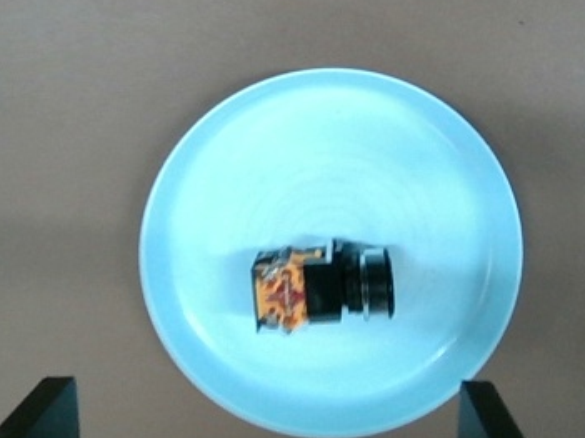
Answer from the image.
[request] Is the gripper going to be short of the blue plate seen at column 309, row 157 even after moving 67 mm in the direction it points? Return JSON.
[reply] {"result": true}
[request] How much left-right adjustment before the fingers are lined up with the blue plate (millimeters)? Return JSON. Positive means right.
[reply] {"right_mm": 10}
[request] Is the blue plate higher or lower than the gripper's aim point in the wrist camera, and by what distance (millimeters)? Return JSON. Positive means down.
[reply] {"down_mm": -56}
